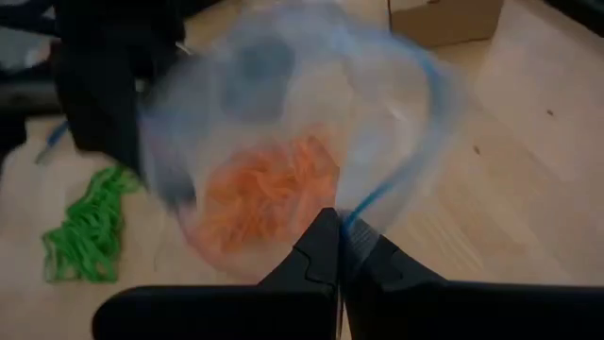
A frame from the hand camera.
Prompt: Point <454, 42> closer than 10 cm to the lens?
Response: no

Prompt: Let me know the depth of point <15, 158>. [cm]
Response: 45.8 cm

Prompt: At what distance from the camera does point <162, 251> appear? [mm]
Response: 309 mm

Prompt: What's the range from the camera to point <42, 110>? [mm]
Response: 150 mm

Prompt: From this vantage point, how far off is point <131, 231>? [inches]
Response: 13.1 in

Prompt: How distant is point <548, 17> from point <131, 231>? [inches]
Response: 19.4 in

